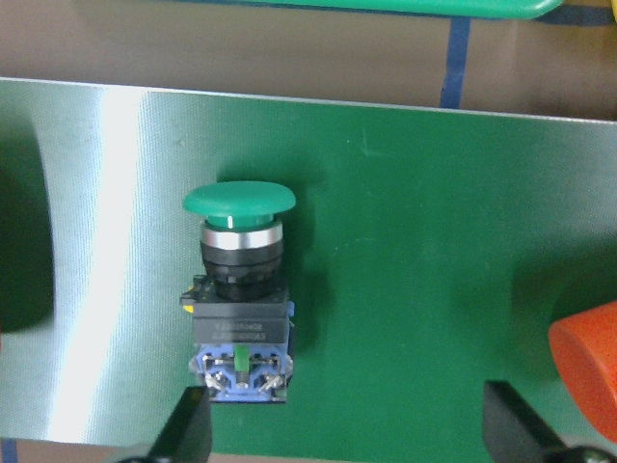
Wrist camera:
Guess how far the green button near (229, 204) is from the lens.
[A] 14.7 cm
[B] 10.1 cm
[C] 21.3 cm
A
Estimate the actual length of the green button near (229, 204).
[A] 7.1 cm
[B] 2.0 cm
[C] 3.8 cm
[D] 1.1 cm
C
